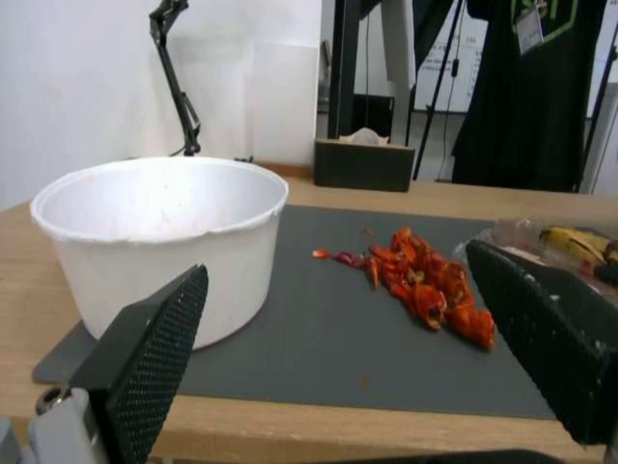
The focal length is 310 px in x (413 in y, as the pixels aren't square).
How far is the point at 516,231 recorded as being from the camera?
0.522 metres

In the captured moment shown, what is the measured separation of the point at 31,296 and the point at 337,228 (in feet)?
1.318

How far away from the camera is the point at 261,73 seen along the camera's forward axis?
71.9cm

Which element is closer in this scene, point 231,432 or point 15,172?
point 231,432

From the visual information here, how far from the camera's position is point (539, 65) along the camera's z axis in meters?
1.095

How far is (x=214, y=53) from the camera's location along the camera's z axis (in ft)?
2.489

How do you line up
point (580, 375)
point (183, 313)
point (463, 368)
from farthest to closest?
point (463, 368)
point (183, 313)
point (580, 375)

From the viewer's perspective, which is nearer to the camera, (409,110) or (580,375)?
(580,375)

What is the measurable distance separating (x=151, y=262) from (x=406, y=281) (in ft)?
0.936

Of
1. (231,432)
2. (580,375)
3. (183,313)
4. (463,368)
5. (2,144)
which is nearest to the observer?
(580,375)

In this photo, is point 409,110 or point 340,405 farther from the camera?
point 409,110

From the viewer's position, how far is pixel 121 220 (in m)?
0.361

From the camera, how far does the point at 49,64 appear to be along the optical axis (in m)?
0.765

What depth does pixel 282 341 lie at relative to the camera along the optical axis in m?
0.294

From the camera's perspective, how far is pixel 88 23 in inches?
29.12

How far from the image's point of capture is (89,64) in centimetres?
76.5

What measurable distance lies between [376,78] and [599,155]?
5.878ft

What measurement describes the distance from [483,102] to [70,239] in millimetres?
1381

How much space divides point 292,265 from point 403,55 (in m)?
1.081

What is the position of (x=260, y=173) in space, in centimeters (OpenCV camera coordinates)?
(-6.1, -5.8, 39.5)

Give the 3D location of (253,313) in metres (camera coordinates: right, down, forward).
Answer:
(-0.055, 0.058, 0.309)

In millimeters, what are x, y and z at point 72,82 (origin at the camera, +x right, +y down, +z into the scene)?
(-597, -288, 776)

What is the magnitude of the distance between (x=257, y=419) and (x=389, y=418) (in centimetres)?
9.9
